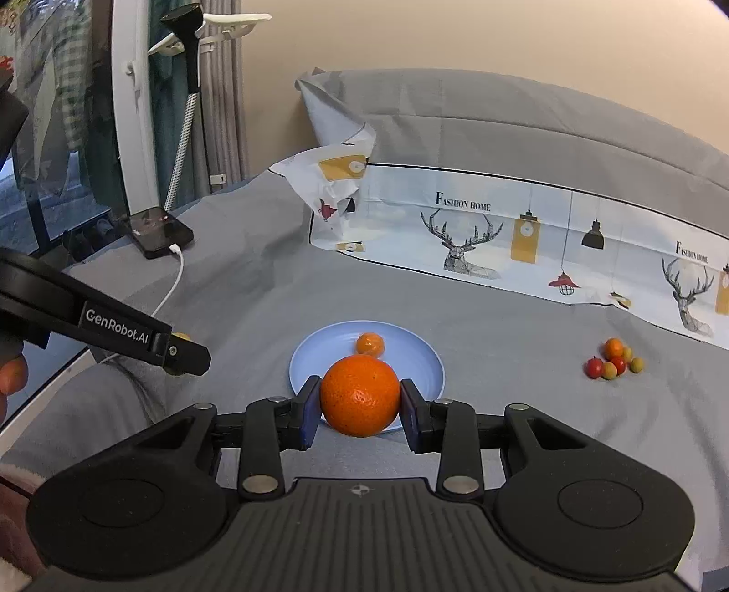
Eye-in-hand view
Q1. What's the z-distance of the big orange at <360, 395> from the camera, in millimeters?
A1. 121 mm

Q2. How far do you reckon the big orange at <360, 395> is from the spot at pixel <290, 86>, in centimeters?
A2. 108.2 cm

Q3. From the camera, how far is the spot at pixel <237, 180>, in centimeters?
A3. 106.8 cm

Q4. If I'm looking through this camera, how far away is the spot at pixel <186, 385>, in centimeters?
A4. 39.4 cm

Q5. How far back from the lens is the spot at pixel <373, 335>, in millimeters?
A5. 454 mm

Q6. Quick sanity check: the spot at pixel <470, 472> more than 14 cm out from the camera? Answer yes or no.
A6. no

